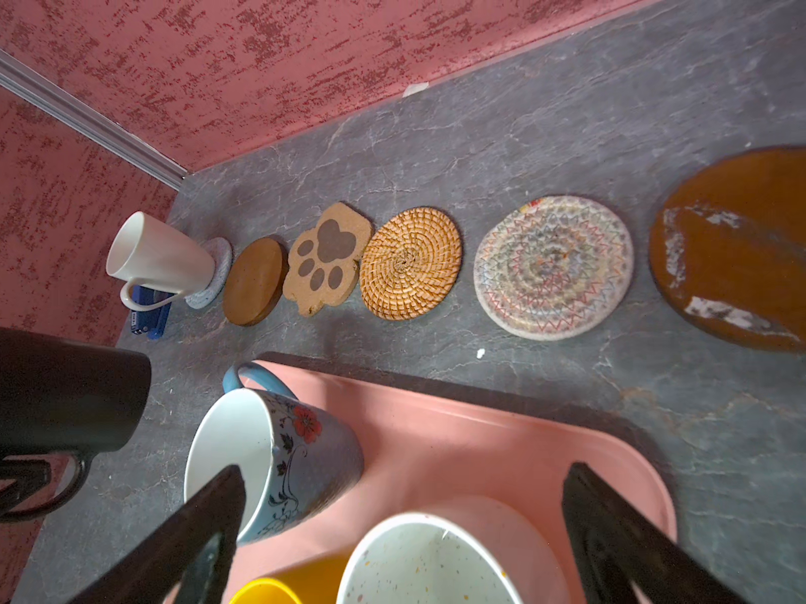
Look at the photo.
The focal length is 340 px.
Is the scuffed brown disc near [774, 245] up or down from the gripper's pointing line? Up
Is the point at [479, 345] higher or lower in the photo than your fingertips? Higher
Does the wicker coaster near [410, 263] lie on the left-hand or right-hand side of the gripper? Right
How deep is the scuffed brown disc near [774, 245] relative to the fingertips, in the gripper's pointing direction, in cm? 10.7 cm
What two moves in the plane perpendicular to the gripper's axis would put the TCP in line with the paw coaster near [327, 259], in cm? Left by 7.4 cm, down by 4.9 cm
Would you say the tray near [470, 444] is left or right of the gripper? Right
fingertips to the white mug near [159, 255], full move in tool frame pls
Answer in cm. Left by 28.8 cm, down by 6.1 cm, forward by 33.2 cm
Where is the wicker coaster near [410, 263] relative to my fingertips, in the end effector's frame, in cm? Right by 1.5 cm, down by 3.0 cm, forward by 22.9 cm
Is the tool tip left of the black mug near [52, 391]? Nope
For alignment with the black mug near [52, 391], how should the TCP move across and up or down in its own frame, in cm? Left by 24.4 cm, down by 8.0 cm
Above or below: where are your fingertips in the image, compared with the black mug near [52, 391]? Below
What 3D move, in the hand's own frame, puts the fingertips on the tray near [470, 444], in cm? Right by 5.2 cm, down by 10.6 cm, forward by 10.4 cm
